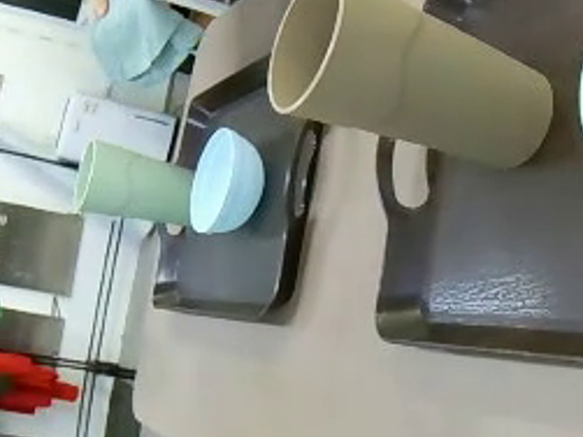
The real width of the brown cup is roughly 73 mm.
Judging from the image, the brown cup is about 174 mm long.
